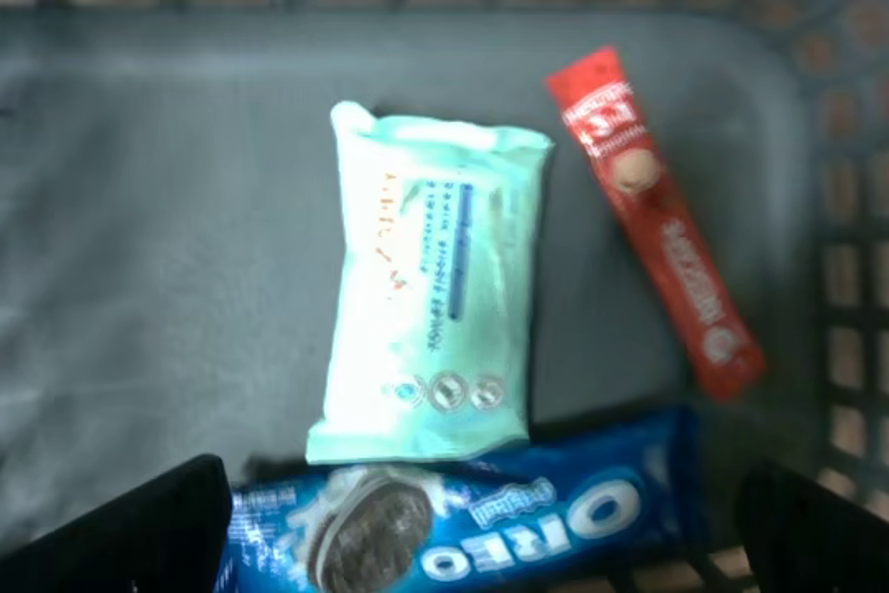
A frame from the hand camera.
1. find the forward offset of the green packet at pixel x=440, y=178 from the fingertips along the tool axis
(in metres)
Roughly 0.117m.
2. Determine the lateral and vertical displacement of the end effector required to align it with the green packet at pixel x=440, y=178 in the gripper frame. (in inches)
Move the gripper 0.5in left and 1.0in up.
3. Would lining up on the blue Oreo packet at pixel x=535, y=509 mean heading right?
yes
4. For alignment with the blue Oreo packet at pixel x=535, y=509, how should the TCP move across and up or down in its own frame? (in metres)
It's 0.022m right and 0.087m down.
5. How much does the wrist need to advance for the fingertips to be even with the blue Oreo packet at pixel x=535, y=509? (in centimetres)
Close to 7.4cm.
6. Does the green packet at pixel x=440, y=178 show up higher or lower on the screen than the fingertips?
In the image, the green packet at pixel x=440, y=178 appears higher than the fingertips.
